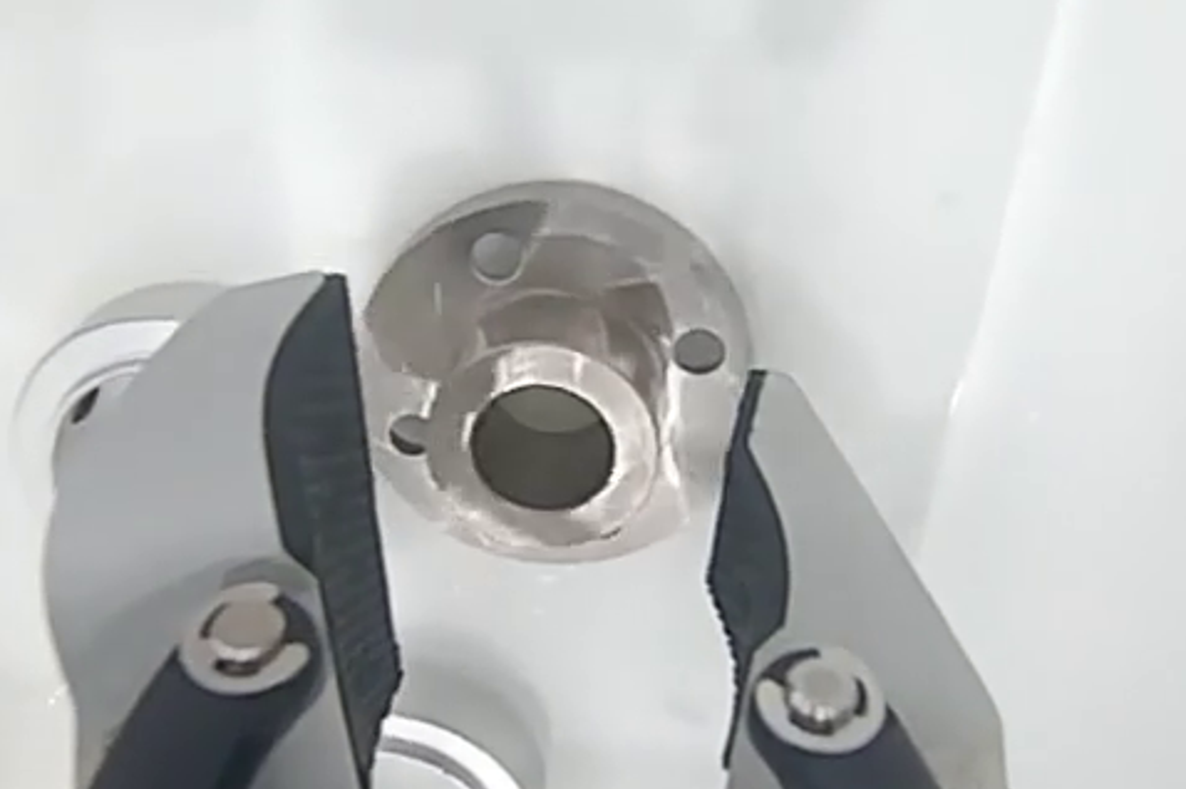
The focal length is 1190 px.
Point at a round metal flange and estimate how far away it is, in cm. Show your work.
Pixel: (554, 341)
Edges: (548, 182), (568, 558)
Size in pixels = √((568 - 548)² + (558 - 182)²) = 377 px
Real size ≈ 4.7 cm
Distance = focal length · real size / size in pixels = 1190 · 4.7 / 377 = 14.8 cm
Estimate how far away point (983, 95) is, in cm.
15.1
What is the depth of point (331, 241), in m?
0.167
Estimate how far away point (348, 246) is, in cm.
16.7
